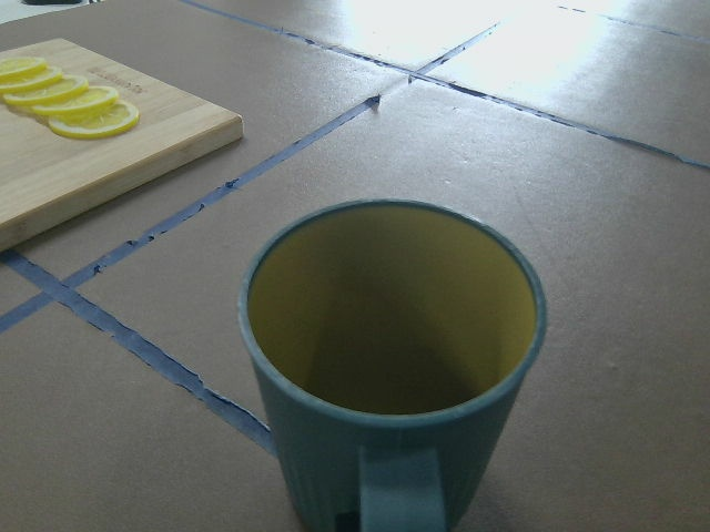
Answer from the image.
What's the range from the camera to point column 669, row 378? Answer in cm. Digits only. 24.9
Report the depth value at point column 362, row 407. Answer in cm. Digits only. 20.9
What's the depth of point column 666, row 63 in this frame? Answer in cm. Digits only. 61.5
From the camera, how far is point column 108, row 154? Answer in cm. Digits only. 33.5
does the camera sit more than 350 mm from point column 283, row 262 no
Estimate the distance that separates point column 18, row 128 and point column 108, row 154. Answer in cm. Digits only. 7.6
